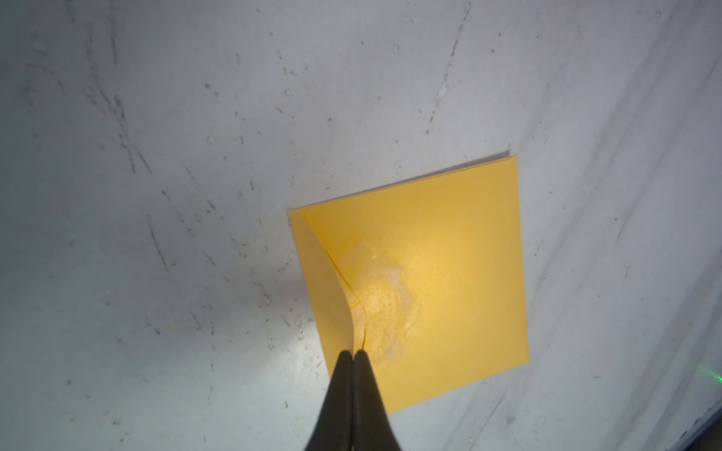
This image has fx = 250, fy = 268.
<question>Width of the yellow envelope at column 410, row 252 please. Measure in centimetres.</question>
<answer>11.1 cm</answer>
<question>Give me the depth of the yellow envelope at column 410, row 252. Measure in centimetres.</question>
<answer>12.1 cm</answer>
